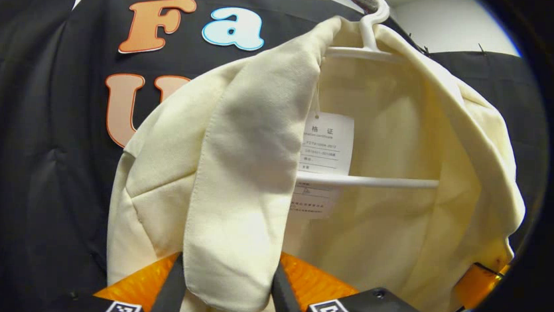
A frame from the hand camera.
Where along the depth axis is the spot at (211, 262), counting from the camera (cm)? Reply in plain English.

I'd say 9.6cm.

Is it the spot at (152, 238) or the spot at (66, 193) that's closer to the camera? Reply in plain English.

Looks like the spot at (152, 238).

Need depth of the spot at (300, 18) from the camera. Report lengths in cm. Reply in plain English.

72.8cm or so.

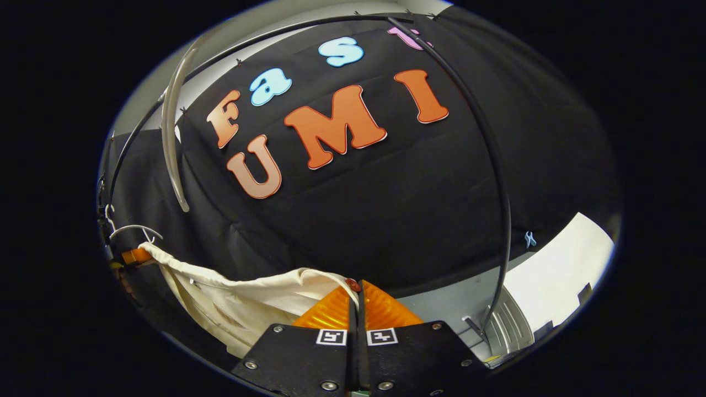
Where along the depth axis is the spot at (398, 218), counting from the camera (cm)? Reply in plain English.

I'd say 74.5cm.

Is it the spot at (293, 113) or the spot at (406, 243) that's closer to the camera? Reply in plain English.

Looks like the spot at (293, 113).

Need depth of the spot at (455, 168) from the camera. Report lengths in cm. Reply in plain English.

64.2cm or so.

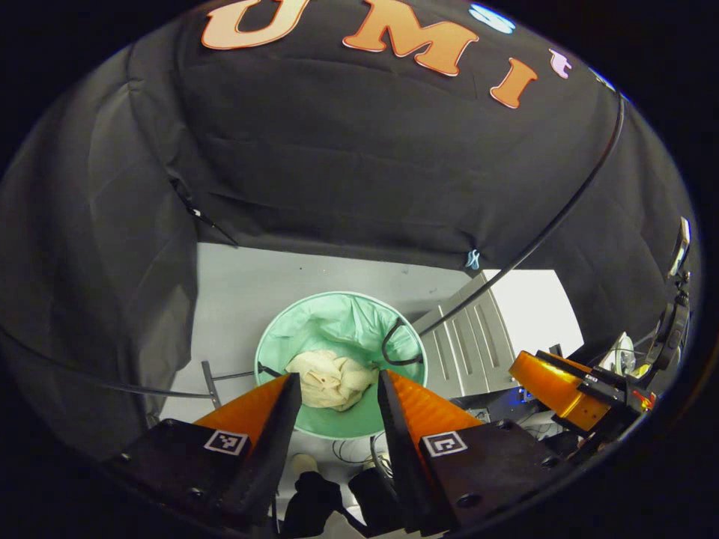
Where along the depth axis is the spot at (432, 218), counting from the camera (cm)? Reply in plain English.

I'd say 97.4cm.

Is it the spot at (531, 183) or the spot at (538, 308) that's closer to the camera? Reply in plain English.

Looks like the spot at (538, 308).

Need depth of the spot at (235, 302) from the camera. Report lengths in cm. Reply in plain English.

101.7cm or so.

